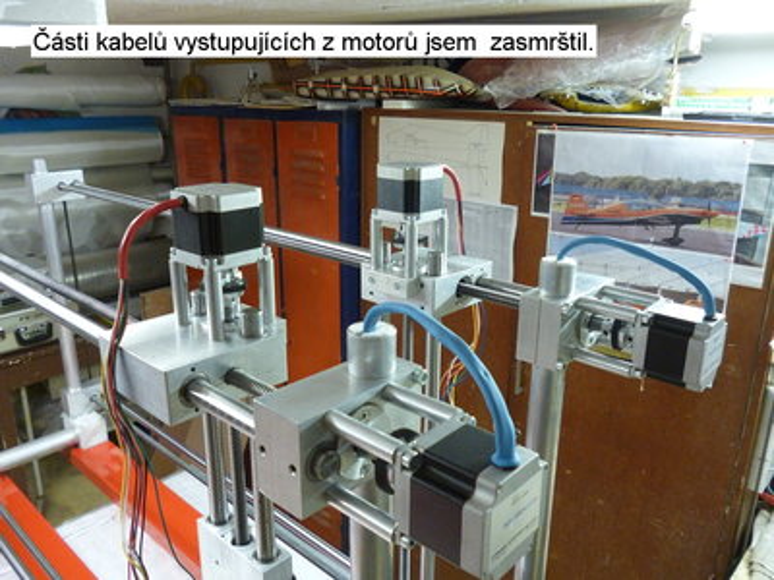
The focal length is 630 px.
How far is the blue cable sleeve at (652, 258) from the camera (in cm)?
51.0
